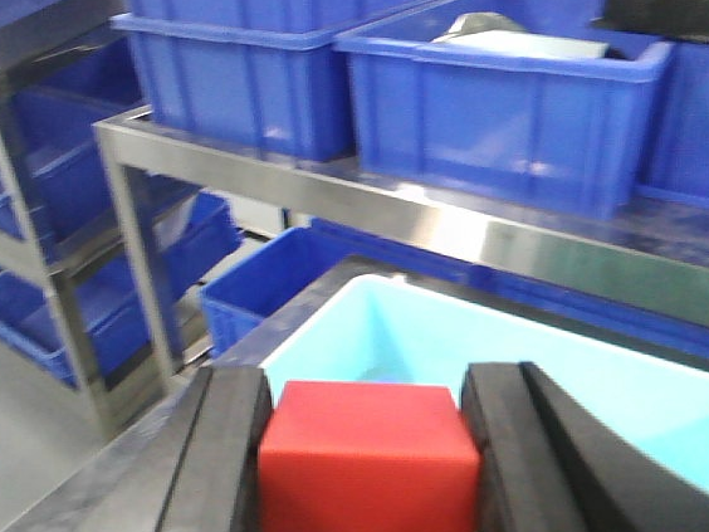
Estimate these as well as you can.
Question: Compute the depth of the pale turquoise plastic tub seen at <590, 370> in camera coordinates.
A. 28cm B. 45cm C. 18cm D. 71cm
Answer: B

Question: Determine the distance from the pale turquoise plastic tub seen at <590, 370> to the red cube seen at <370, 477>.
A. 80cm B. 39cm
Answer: B

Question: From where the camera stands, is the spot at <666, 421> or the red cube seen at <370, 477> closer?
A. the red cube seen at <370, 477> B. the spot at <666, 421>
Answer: A

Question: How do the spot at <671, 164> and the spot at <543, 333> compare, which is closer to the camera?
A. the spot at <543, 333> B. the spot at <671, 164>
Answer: A

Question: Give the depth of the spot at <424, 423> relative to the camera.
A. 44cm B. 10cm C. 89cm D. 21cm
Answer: B

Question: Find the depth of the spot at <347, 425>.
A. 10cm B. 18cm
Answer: A

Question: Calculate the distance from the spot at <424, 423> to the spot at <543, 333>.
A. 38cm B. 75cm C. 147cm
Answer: A

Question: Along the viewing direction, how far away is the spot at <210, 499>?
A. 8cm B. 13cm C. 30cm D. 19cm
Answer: A

